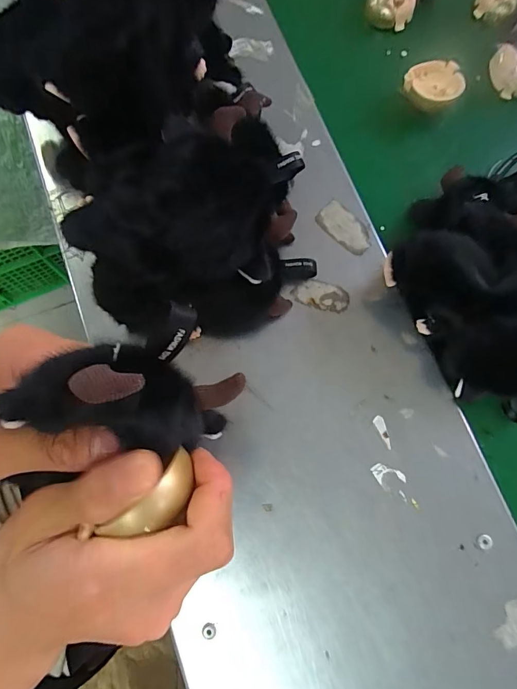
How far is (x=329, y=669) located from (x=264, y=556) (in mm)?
76

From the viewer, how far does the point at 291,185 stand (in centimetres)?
33.8

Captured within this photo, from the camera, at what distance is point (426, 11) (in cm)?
43.0

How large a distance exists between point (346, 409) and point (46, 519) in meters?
0.20

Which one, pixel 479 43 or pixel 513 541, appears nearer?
pixel 513 541

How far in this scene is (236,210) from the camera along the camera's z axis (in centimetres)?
24.8

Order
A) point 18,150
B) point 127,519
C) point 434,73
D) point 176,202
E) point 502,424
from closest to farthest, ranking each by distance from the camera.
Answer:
point 127,519 < point 176,202 < point 502,424 < point 434,73 < point 18,150

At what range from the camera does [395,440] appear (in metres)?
0.29

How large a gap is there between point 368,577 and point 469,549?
7.0 cm

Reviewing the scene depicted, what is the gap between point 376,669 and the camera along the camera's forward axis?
24.8cm

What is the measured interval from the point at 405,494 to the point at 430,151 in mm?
303

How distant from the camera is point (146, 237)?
226 mm

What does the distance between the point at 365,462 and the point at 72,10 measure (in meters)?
0.33

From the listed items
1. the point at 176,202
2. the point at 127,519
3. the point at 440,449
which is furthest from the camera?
the point at 440,449

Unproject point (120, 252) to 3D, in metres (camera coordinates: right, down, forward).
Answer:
(-0.078, -0.051, 0.225)

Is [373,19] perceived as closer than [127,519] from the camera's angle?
No

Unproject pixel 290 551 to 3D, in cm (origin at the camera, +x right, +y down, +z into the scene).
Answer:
(2.1, 14.0, 26.6)

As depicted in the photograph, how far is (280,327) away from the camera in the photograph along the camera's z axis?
0.998ft

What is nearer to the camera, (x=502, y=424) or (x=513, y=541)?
(x=513, y=541)

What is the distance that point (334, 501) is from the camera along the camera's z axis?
0.901 ft

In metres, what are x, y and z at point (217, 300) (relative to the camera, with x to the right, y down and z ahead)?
(-0.029, -0.029, 0.273)

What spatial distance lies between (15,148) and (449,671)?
758 mm

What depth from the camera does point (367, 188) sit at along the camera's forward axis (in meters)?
0.38
